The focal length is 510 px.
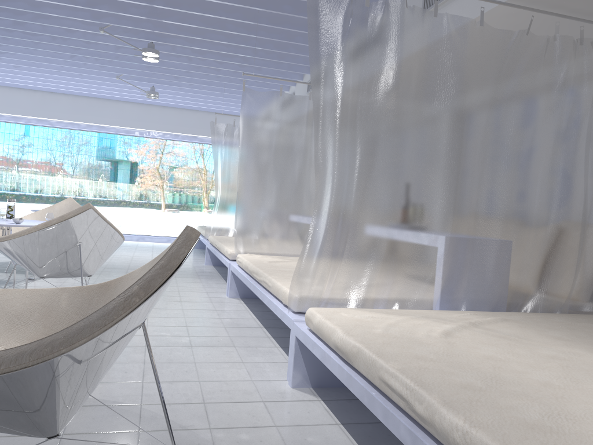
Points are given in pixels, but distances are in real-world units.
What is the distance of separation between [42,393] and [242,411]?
1.06m

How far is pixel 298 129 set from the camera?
184 inches

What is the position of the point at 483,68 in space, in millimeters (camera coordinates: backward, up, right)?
(-2639, 793, 960)

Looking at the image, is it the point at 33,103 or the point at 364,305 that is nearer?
the point at 364,305

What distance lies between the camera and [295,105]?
4666 mm

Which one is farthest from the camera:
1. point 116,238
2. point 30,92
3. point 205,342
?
point 30,92

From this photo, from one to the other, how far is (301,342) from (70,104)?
25.9 feet

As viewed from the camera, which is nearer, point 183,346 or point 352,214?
point 352,214

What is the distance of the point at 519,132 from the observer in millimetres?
2687

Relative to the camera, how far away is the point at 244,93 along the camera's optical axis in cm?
452

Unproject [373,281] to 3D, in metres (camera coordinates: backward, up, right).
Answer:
(-2.49, -0.29, 0.37)

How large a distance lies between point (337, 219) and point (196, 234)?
106 centimetres

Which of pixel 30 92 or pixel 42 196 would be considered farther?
pixel 42 196

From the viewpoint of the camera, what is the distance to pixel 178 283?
5086 millimetres

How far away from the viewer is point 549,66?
274 centimetres

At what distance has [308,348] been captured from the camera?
7.12 ft

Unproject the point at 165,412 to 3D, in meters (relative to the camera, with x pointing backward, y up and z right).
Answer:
(-1.52, -0.56, -0.39)

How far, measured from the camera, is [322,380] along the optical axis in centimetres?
242

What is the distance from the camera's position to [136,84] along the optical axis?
766 cm

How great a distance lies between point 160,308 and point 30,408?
9.02 ft

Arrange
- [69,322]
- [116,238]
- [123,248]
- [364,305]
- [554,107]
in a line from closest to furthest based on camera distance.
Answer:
[69,322], [364,305], [554,107], [116,238], [123,248]

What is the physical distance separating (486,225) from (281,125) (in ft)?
7.87

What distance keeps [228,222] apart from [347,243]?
4.42m
